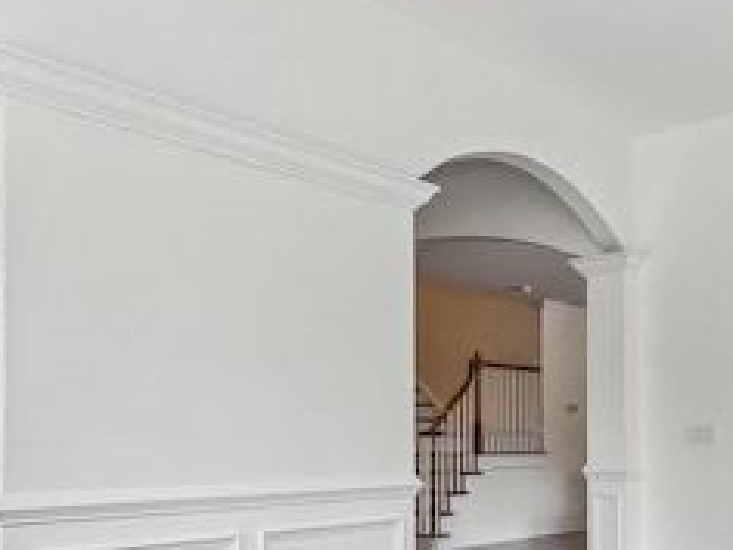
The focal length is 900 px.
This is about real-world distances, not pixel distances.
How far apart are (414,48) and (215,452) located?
1834mm

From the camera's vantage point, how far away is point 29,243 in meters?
2.54

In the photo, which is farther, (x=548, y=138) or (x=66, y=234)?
(x=548, y=138)

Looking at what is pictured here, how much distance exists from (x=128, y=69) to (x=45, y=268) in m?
0.67

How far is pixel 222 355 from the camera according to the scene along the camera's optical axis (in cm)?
293

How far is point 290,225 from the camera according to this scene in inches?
127

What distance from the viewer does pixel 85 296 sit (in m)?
2.63

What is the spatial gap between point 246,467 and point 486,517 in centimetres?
686

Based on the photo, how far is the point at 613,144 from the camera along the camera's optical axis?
15.8 feet

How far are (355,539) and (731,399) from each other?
2.25 metres

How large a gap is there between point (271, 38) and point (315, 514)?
5.34 feet

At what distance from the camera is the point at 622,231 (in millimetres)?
4820

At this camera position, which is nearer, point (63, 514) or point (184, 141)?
point (63, 514)

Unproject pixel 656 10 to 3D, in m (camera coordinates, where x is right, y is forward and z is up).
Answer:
(1.13, 3.62, 0.99)

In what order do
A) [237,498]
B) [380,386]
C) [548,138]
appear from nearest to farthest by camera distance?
1. [237,498]
2. [380,386]
3. [548,138]

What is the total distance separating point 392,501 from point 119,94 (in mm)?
1718

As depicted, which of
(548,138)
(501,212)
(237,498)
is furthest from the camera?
(501,212)

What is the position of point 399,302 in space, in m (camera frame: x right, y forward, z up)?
(0.14, 3.59, -0.13)

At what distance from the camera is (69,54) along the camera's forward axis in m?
2.72

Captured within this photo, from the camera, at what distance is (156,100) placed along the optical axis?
9.36 feet

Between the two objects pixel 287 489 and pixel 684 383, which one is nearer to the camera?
pixel 287 489

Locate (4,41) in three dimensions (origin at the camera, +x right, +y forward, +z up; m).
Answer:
(-0.93, 2.57, 0.58)

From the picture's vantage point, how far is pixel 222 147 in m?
3.03
